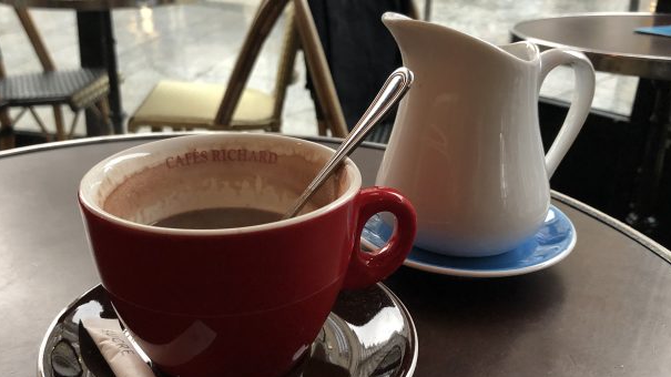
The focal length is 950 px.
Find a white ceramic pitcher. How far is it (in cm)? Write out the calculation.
Pixel: (477, 136)
Edges: (477, 39), (477, 254)
Size in pixels = 254 - 39 = 215 px
Actual size ~ 11.5 cm
Distance from the camera = focal length * actual size / size in pixels = 950 * 11.5 / 215 = 50.8 cm
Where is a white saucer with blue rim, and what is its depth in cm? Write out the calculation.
Pixel: (488, 265)
Edges: (366, 245), (572, 247)
Size in pixels = sqrt((572 - 366)**2 + (247 - 245)**2) = 206 px
Actual size ~ 11.4 cm
Distance from the camera = focal length * actual size / size in pixels = 950 * 11.4 / 206 = 52.6 cm
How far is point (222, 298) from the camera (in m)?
0.391
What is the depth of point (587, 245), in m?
0.553
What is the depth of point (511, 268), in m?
0.504
